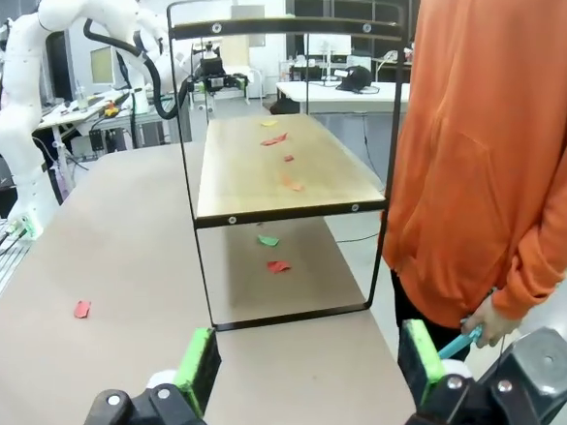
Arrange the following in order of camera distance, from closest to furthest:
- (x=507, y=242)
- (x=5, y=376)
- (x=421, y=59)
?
(x=5, y=376) → (x=507, y=242) → (x=421, y=59)

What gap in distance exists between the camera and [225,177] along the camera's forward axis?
41.8 cm

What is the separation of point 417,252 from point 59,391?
2.036 feet

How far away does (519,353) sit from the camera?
0.81m

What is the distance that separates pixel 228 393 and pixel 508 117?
49.7 cm

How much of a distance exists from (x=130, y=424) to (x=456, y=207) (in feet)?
1.77

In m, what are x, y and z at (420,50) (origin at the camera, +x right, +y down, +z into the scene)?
(0.241, -0.290, 0.543)

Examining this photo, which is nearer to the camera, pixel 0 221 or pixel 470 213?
pixel 470 213

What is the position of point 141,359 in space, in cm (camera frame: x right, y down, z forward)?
(-16.9, 17.4, 36.6)

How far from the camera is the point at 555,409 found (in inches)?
26.78

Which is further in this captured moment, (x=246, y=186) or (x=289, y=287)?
(x=289, y=287)

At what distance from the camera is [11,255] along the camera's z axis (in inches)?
30.98

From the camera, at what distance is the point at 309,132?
57.8cm

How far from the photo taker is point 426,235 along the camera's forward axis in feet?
1.90

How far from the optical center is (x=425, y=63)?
52.9 centimetres

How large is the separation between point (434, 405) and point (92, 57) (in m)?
3.60

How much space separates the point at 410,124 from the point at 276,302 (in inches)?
15.83

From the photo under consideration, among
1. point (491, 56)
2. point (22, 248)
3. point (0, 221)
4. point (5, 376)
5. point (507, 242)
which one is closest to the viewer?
point (5, 376)

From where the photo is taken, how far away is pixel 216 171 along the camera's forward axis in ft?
1.43

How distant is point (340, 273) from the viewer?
0.51 meters

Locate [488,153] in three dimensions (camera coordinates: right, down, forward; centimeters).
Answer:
(29.7, -8.9, 44.3)

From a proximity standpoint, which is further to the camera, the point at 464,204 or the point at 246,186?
the point at 464,204

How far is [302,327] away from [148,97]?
7.747 ft
